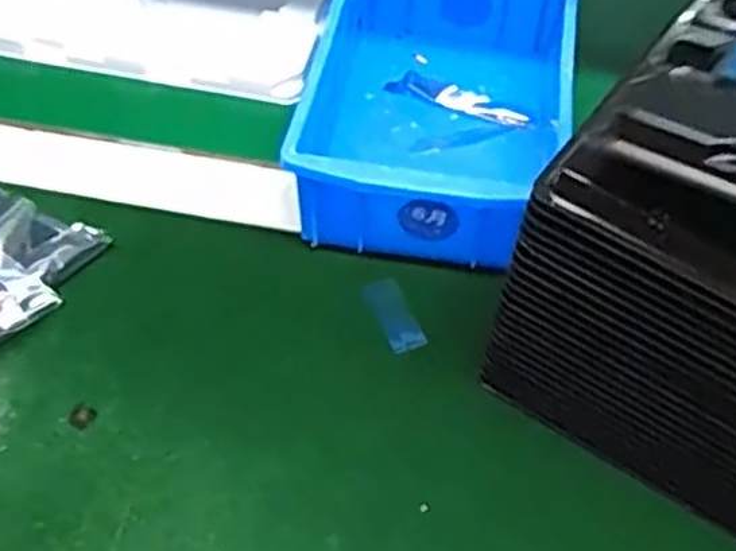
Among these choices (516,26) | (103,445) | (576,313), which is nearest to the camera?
(576,313)

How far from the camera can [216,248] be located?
0.462 meters

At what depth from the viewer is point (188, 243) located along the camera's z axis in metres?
0.464

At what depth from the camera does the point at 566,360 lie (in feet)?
1.237

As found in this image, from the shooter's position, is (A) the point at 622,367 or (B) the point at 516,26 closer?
(A) the point at 622,367

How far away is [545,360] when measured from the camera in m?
0.384

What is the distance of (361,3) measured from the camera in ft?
1.806

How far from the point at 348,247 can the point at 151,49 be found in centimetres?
19.6

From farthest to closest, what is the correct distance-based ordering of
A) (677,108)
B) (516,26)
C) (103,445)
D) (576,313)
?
(516,26) > (103,445) > (576,313) > (677,108)

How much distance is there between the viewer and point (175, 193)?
1.679ft

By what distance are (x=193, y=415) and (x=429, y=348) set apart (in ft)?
0.376

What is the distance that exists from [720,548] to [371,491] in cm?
14.9

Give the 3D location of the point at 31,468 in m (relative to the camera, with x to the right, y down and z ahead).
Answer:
(-0.143, 0.082, 0.387)

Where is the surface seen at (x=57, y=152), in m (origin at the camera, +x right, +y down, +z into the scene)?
(-0.175, -0.069, 0.521)

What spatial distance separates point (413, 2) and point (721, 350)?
31.7 centimetres

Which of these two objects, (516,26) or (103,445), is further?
(516,26)

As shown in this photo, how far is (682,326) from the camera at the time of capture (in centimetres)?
32.4

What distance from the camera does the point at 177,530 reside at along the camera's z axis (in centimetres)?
36.9

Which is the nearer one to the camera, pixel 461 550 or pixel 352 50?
pixel 461 550

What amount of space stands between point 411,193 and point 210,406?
133mm

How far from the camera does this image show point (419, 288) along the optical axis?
453 millimetres

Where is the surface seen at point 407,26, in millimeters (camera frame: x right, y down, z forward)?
(25, -154, 563)

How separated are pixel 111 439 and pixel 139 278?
8.9 cm
